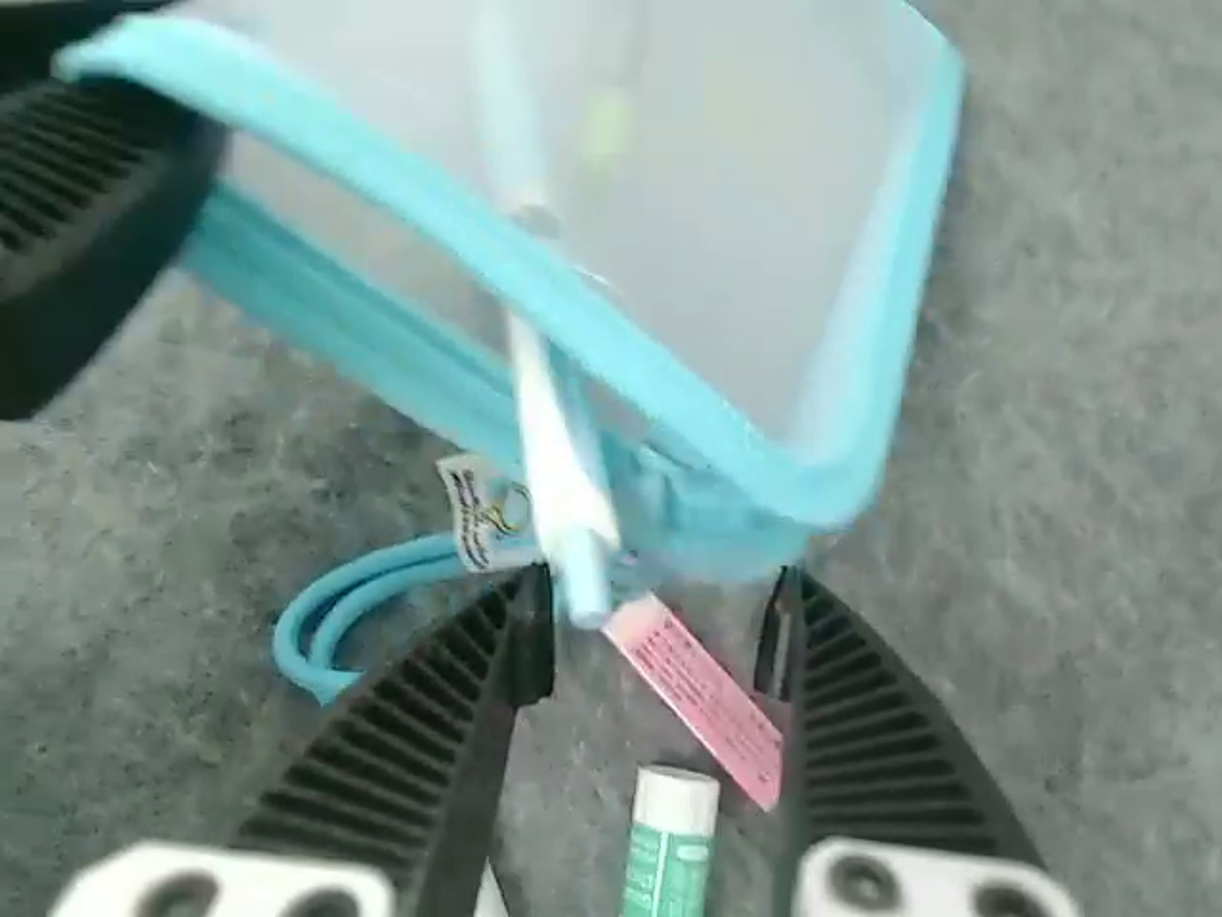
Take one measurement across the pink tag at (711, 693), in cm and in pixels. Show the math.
Real size ~ 1.7 cm
Edges: (682, 721), (731, 676)
Size in the image = sqrt((731 - 682)**2 + (721 - 676)**2) = 67 px
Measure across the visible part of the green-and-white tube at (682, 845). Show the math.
Real size ~ 2.0 cm
Edges: (630, 839), (713, 849)
Size in the image = sqrt((713 - 630)**2 + (849 - 839)**2) = 84 px
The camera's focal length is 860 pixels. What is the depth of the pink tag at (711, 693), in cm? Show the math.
Distance = focal length * real size / size in the image = 860 * 1.7 / 67 = 21.8 cm
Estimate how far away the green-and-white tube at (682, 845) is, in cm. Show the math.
Distance = focal length * real size / size in the image = 860 * 2.0 / 84 = 20.5 cm
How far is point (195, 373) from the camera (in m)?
0.23
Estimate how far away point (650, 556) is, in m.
0.15
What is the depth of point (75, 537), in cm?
21.8
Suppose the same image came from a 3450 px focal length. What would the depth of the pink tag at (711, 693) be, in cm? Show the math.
Distance = focal length * real size / size in the image = 3450 * 1.7 / 67 = 87.5 cm
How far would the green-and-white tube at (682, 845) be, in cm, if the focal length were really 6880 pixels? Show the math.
Distance = focal length * real size / size in the image = 6880 * 2.0 / 84 = 163.8 cm
